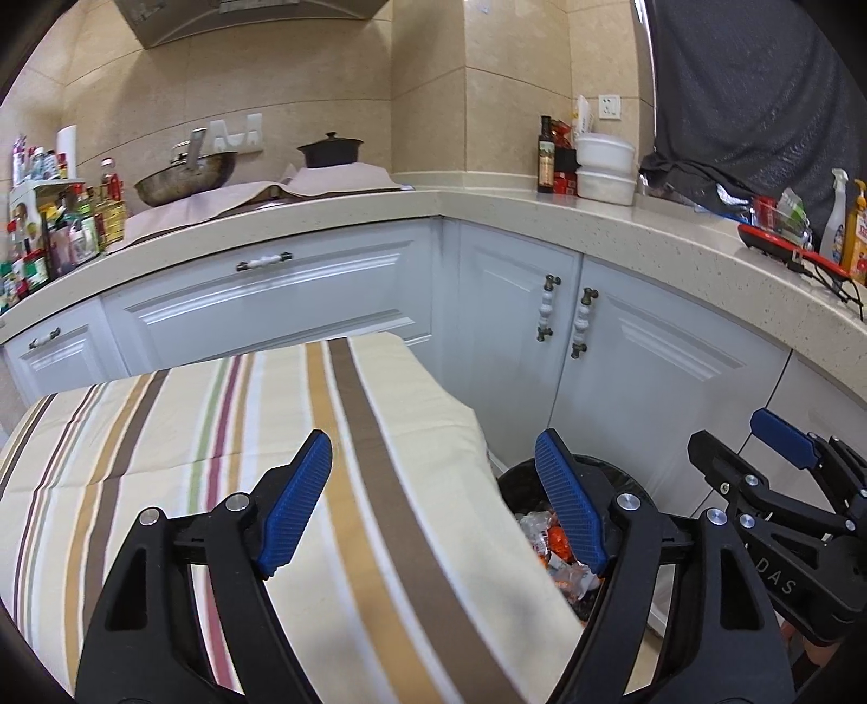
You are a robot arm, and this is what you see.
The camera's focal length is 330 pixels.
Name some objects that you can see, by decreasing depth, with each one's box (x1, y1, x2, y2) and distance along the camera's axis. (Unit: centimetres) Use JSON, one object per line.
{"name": "black cooking pot", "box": [298, 132, 364, 168], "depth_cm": 77.9}
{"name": "dark glass bottle", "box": [537, 115, 555, 193], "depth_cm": 77.0}
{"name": "white plastic container", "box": [577, 167, 636, 206], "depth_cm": 73.3}
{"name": "white plastic container", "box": [577, 133, 636, 177], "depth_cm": 70.4}
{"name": "black trash bin", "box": [497, 454, 655, 622], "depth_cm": 48.6}

